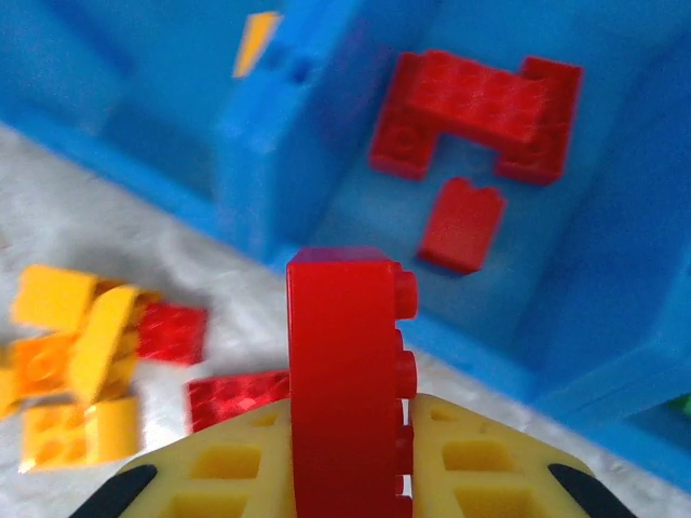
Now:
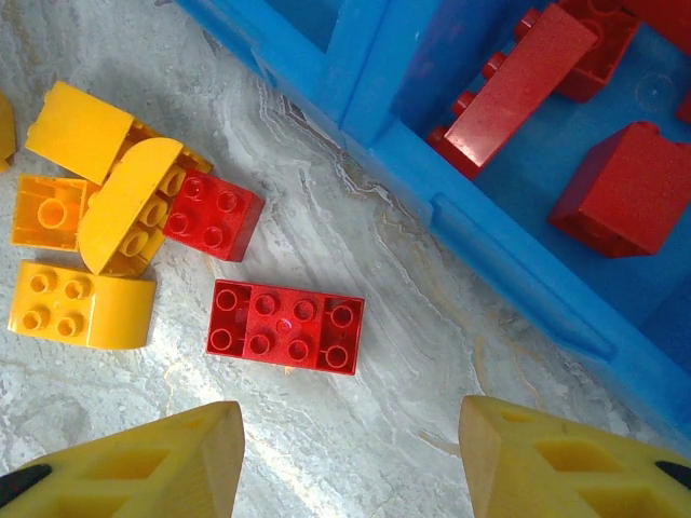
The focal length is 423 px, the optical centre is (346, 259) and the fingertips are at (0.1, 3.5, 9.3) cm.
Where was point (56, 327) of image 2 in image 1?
[65, 455]
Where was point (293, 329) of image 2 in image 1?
[251, 406]
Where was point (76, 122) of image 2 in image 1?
[48, 292]
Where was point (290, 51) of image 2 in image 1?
[194, 214]
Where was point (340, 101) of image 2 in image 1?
[237, 237]
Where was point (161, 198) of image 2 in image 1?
[128, 331]
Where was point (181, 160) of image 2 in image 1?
[137, 298]
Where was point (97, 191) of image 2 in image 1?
[76, 339]
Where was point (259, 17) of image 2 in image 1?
[166, 195]
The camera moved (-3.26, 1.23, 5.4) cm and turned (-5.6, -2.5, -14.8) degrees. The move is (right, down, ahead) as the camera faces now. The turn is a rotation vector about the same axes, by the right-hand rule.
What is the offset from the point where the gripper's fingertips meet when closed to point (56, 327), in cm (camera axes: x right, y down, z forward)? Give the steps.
In image 1: (65, 455)
Lens distortion: small, but the shift is too small to rely on once the turn is undone
Depth by eye ≈ 17.8 cm
Right of the camera ≈ -12.4 cm
Down from the camera ≈ 2.9 cm
Offset = (right, down, depth) − fingertips = (-12.4, 2.9, 17.8) − (0.1, 3.5, 9.3) = (-12.5, -0.6, 8.5) cm
Between the fingers? no
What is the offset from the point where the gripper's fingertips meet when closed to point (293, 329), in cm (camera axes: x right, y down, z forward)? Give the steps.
In image 1: (251, 406)
Lens distortion: small
With the camera's turn undone = (251, 406) rotated by (5.6, 2.5, 14.8) degrees = (244, 335)
Parallax in x = 244 − 293 = -49 px
Pixels from centre = 244 − 346 = -102 px
Depth = (focal length × move right − pixels from centre × move ahead) / parallax = (423 × (-3.26) − (-102) × 5.4) / (-49) = (-1378.98 − (-550.8)) / (-49) = -828.18 / (-49) = 16.9 cm
Right of the camera = (x − centre x) × depth / focal length = (293 − 346) × 16.9 / 423 = -2.1 cm
Down from the camera = (y − centre y) × depth / focal length = (329 − 259) × 16.9 / 423 = 2.8 cm
Offset = (right, down, depth) − fingertips = (-2.1, 2.8, 16.9) − (0.1, 3.5, 9.3) = (-2.2, -0.7, 7.6) cm
Between the fingers? no
